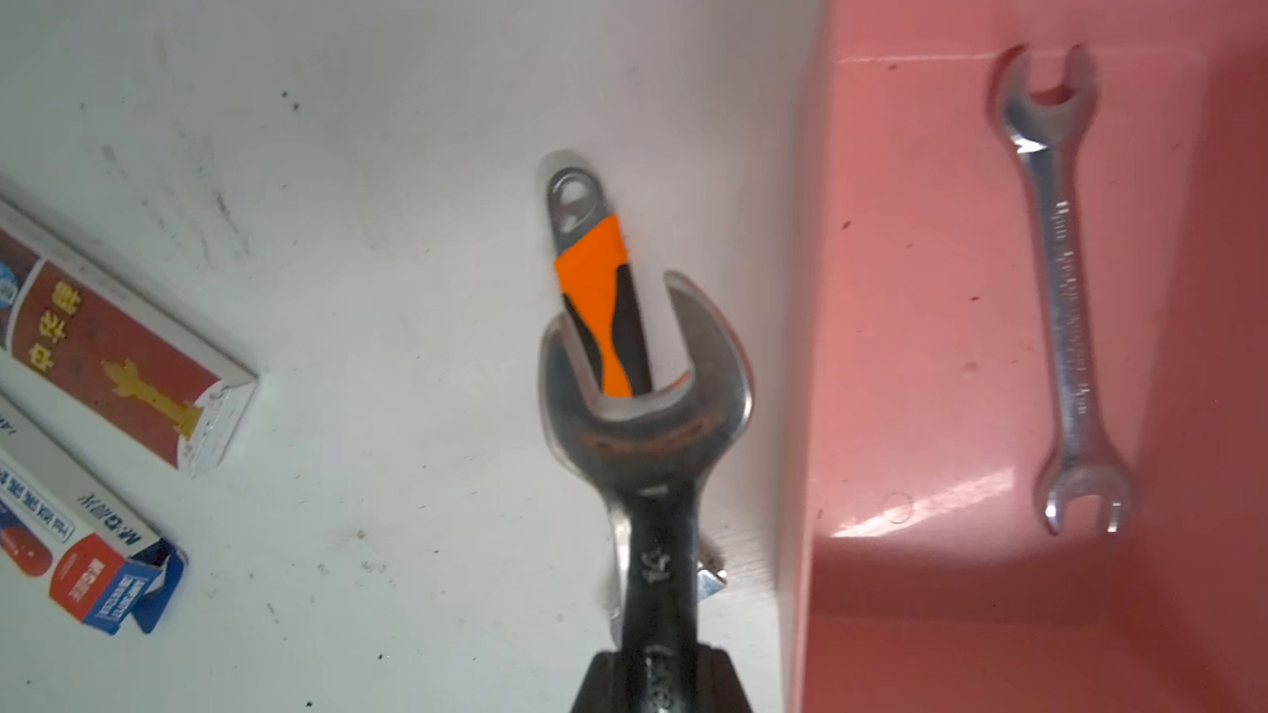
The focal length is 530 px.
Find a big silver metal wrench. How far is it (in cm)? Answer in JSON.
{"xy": [1042, 129], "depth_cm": 18.3}
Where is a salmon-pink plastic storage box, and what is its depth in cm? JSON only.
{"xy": [1142, 691], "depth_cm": 20.4}
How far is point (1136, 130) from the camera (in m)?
0.186
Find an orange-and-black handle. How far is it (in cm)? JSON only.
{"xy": [590, 240], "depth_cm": 19.7}
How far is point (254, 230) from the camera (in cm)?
21.8
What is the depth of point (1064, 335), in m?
0.199
